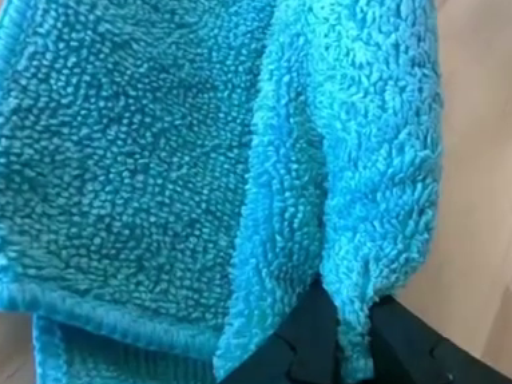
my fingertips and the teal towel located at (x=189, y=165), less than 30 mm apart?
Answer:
no
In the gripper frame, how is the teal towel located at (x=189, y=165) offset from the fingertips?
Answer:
42 mm left, 33 mm up, 12 mm forward
